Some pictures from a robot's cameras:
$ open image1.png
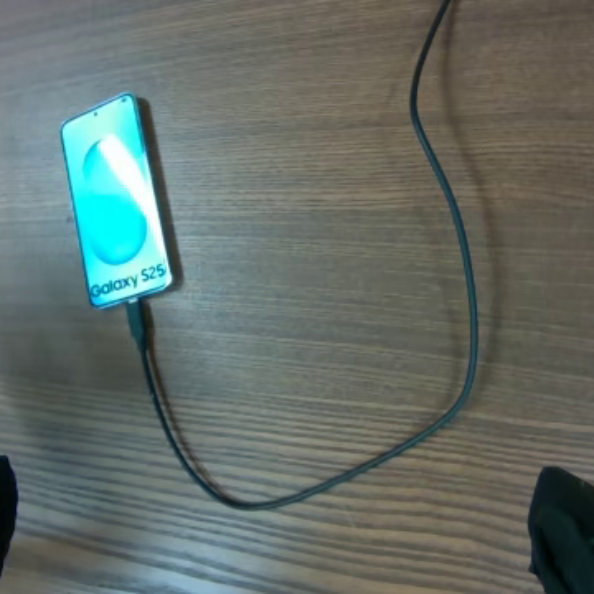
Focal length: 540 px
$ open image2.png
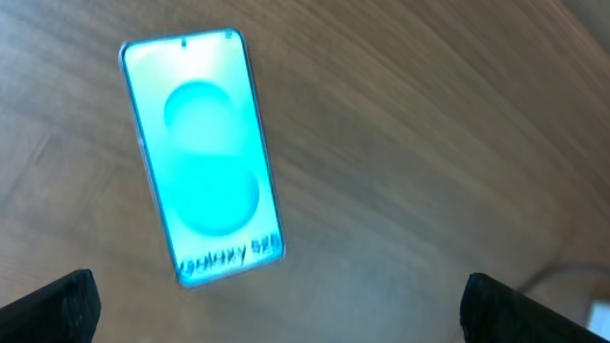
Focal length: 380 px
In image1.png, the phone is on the left.
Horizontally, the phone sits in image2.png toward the left.
